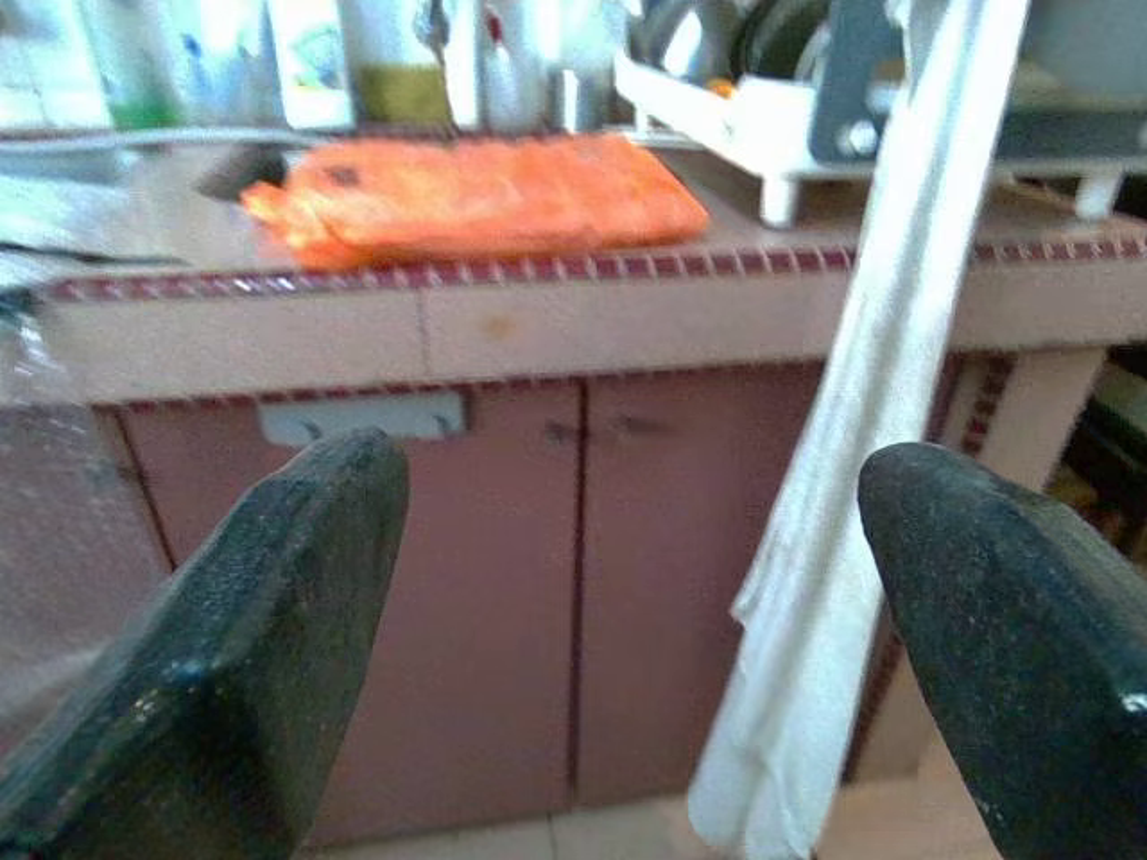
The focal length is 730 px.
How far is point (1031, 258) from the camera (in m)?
0.505
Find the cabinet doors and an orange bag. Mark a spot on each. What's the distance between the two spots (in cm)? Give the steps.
Cabinet doors: pixel (538, 592), depth ≈ 66.5 cm
Orange bag: pixel (474, 196), depth ≈ 43.7 cm
Offset in the image plane ≈ 29.4 cm
Depth offset = 66.5 − 43.7 = 22.8 cm
Straight-line distance = √(offset in the image plane² + depth offset²) = √(29.4² + 22.8²) = 37.2 cm
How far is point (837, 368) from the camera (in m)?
0.492
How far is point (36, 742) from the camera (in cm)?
5.3
